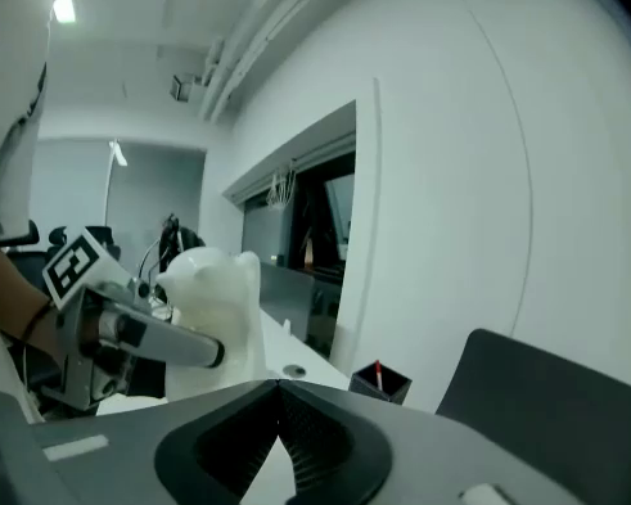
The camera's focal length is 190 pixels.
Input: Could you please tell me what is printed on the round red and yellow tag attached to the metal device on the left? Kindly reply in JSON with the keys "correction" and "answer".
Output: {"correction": "The tag is square and black and white, not round and red and yellow.", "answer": "a blocky black-and-white marker pattern"}
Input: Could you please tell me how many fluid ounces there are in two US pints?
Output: 32 fluid ounces
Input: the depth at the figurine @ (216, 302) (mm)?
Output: approx. 142 millimeters
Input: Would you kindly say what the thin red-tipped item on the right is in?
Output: In a small dark holder
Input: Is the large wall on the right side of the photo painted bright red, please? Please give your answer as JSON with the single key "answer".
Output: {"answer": "no"}
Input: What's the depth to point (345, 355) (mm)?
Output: approx. 714 millimeters
